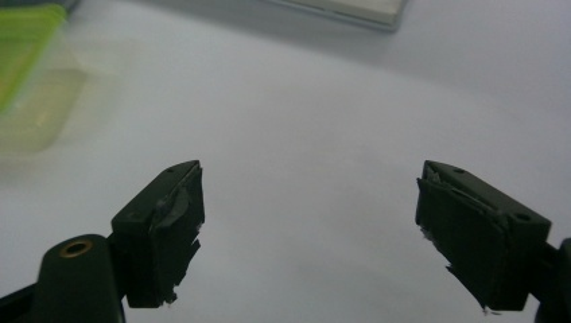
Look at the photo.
Query: Depth reading at the spot at (519,246), in meters?
Result: about 0.063 m
Query: What is the depth value of the spot at (193,120), in meters?
Result: about 0.218 m
Query: Give me the range from the camera to the spot at (232,96). Report lengths in meters.
Result: about 0.226 m
Query: distance from camera to the spot at (341,277), in meters?
Result: about 0.159 m
Query: Looking at this photo, what's the depth of the spot at (253,106), in meters?
Result: about 0.219 m
Query: Need the farther of the spot at (164,151) and the spot at (345,14) from the camera.
Result: the spot at (345,14)
Query: how far between the spot at (519,246) and the spot at (345,14)
Report lengths in meters.
Result: about 0.233 m
